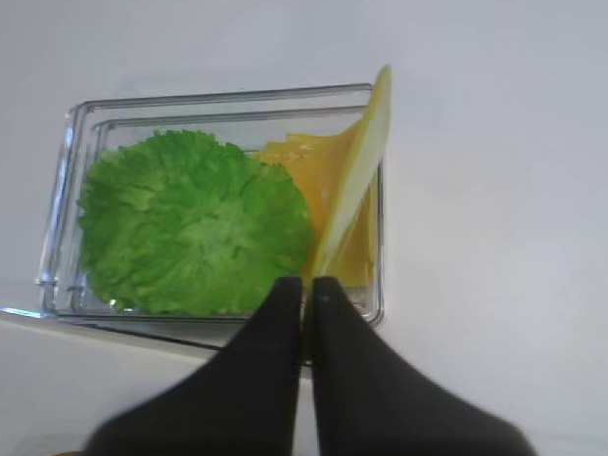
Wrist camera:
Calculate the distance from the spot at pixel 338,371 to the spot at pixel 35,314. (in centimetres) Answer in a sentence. It's about 34 cm.
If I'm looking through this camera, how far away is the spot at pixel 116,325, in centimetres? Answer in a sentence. I'd estimate 31 cm.
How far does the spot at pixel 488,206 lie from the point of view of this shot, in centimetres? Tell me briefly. Close to 31 cm.
